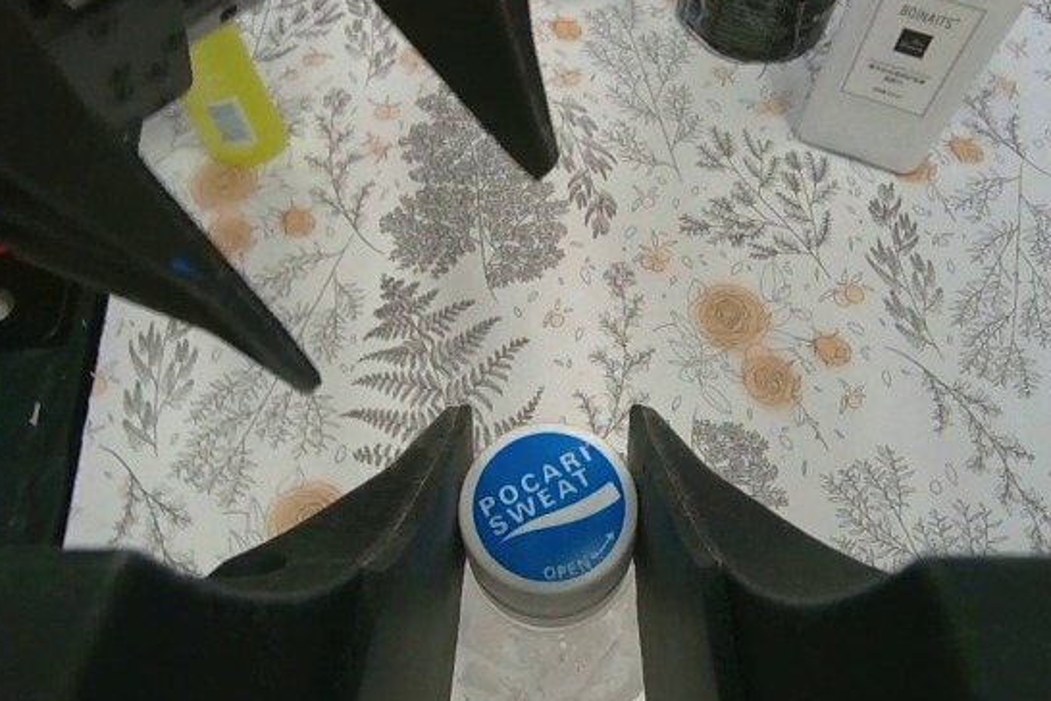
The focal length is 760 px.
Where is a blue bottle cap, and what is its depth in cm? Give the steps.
Pixel: (547, 497)
Edges: (548, 424), (548, 619)
Size in the image = 619 − 424 = 195 px
Real size ≈ 3.1 cm
Depth = focal length × real size / size in the image = 760 × 3.1 / 195 = 12.1 cm
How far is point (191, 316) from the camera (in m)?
0.163
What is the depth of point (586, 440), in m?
0.127
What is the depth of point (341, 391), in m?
0.386
